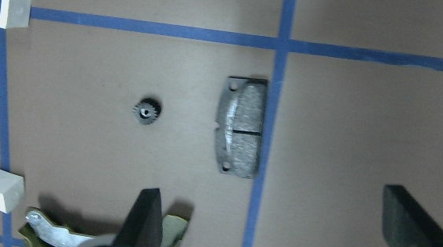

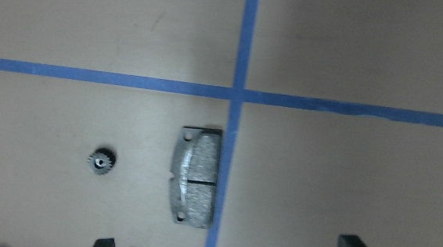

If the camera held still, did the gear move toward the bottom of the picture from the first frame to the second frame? yes
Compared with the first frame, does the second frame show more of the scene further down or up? up
